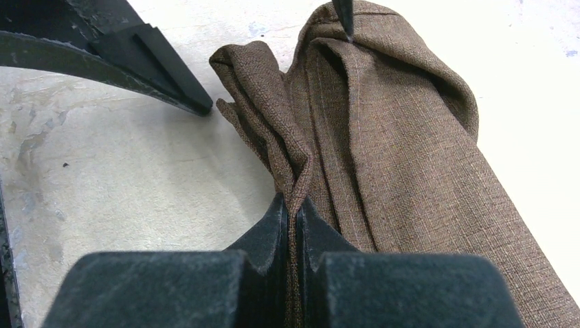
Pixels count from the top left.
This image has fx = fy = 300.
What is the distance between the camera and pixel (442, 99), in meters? Approx. 0.166 m
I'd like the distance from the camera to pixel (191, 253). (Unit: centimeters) Approx. 3.4 cm
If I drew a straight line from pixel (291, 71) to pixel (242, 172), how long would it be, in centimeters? Approx. 6.8 cm
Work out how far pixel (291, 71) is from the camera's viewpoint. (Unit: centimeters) Approx. 18.0 cm
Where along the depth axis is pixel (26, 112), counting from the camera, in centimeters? Approx. 18.7 cm
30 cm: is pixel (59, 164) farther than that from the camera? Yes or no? No
